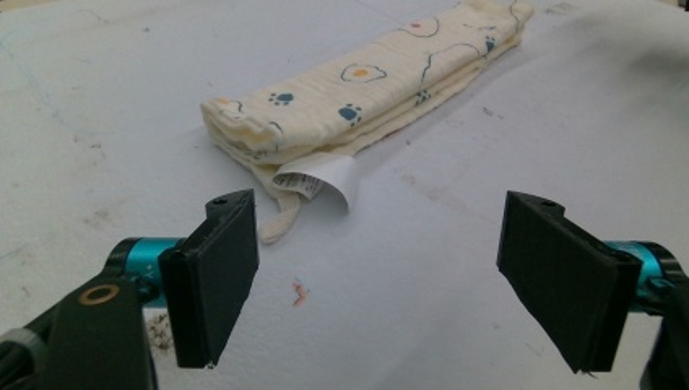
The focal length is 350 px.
Can you tell me which is farther away, the surface at (x=655, y=111) or the surface at (x=327, y=220)?
Answer:
surface at (x=655, y=111)
Can you tell me which is farther away, the surface at (x=553, y=316) or the surface at (x=231, y=59)?
Answer:
surface at (x=231, y=59)
Can you tell me which is farther away, the surface at (x=231, y=254) or the surface at (x=395, y=324)?
Answer:
surface at (x=395, y=324)
